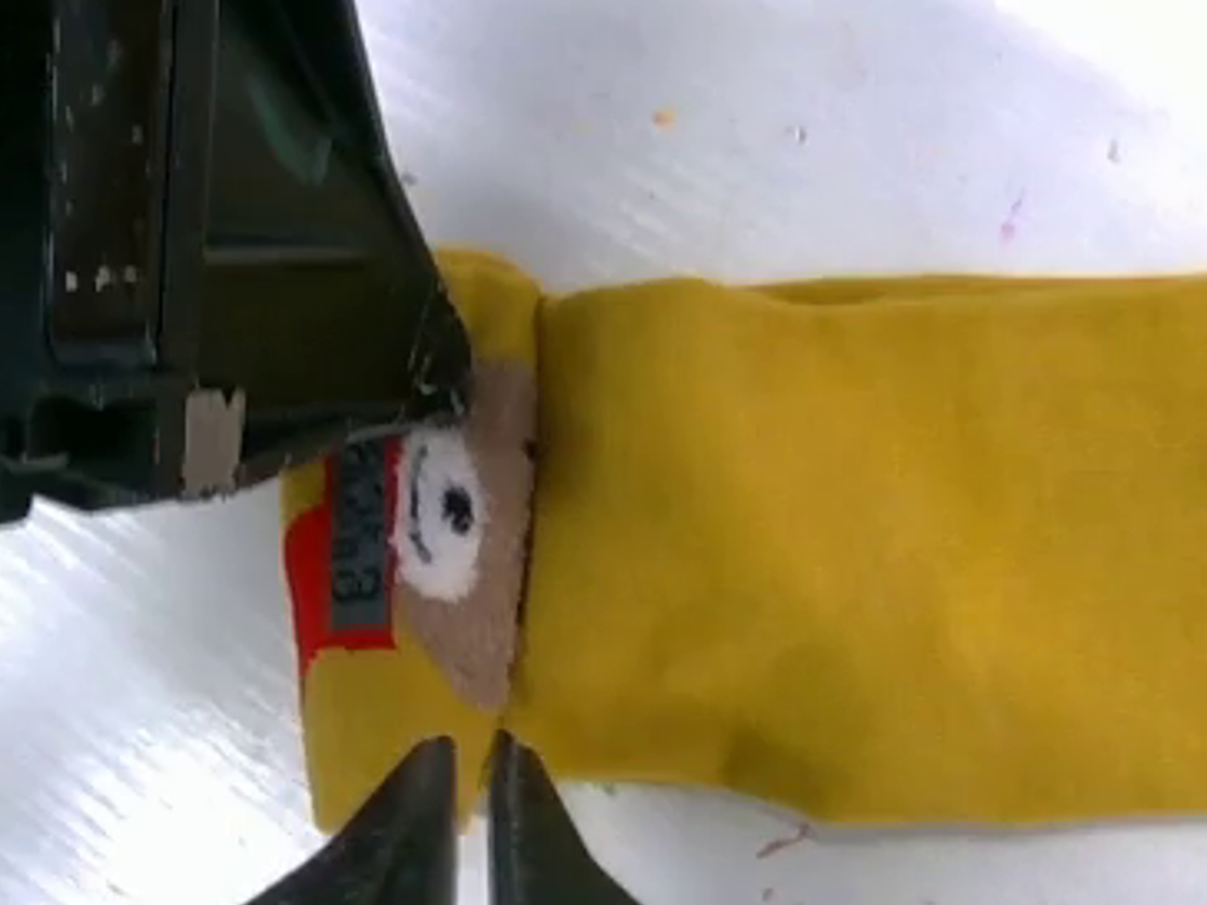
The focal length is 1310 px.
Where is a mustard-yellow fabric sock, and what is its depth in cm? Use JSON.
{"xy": [943, 548], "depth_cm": 19.9}
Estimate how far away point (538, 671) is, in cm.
20.2
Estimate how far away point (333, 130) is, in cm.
15.7
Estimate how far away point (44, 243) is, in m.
0.10
